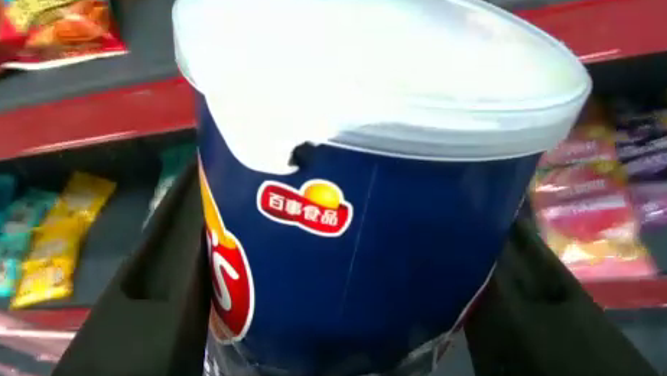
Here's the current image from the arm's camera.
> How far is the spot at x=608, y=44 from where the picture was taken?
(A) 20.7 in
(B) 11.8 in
(B)
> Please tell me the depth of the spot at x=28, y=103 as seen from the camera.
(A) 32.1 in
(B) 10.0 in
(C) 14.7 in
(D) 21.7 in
(C)
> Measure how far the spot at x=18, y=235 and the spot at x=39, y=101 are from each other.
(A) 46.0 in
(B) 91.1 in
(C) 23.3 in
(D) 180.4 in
(C)
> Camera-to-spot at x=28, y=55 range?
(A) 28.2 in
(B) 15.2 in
(B)
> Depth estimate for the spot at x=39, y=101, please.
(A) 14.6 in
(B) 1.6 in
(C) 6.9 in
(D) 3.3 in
(A)
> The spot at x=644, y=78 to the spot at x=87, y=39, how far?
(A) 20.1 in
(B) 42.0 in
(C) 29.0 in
(C)
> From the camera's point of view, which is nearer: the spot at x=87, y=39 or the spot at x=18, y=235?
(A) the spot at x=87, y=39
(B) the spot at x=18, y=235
(A)
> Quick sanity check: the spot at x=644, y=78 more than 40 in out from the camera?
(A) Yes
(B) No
(B)
